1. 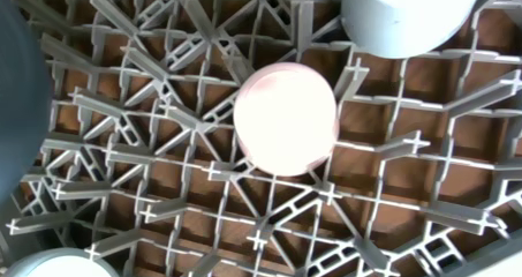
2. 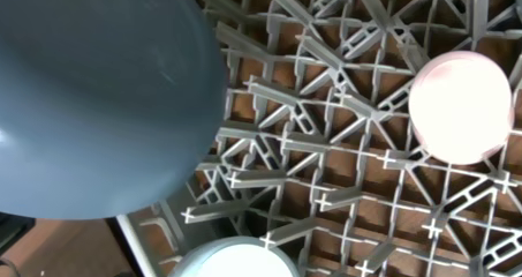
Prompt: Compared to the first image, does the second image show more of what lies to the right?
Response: No

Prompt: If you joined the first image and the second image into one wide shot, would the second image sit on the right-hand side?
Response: No

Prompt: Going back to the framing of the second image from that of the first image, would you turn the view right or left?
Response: Left

